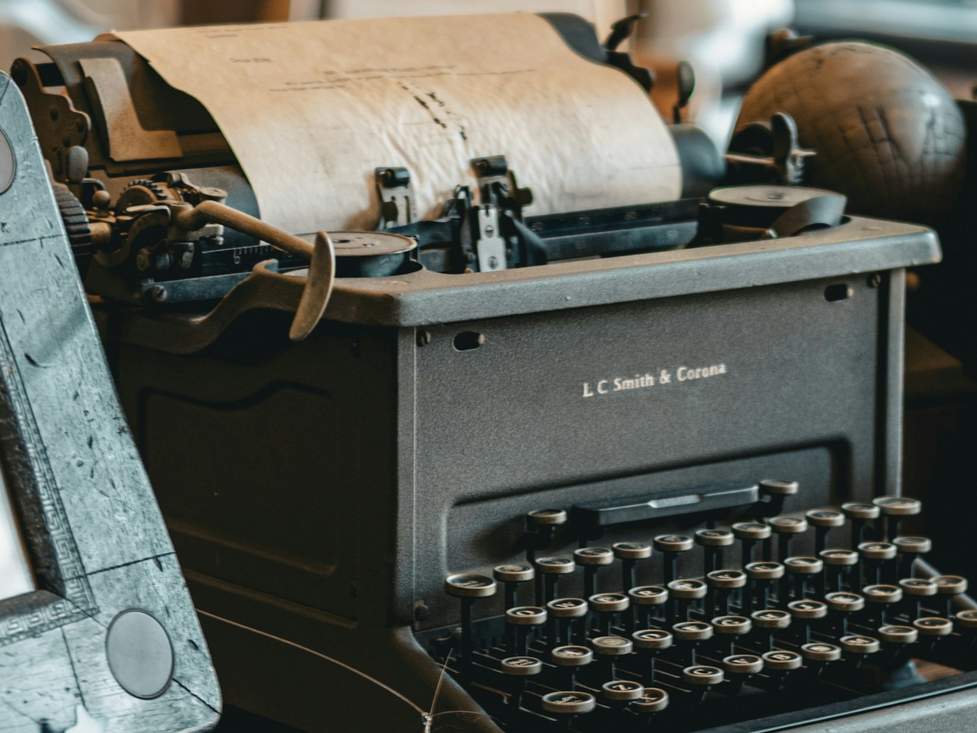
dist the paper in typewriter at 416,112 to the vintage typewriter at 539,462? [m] 0.177 m
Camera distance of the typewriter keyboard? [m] 1.142 m
